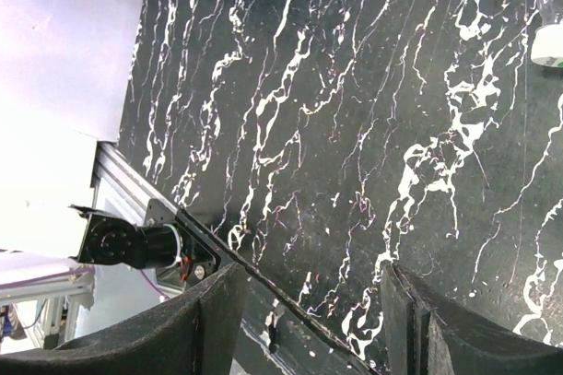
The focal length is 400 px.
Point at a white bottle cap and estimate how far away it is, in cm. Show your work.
Position in the image: (559, 46)
Edge pixels: (560, 23), (560, 66)
Apparent size = 66 - 23 = 43 px
Real size ≈ 2.6 cm
Distance from the camera = focal length * real size / apparent size = 400 * 2.6 / 43 = 24.2 cm
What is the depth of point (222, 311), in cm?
11.9
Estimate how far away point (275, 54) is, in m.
0.465
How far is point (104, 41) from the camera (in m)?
0.677
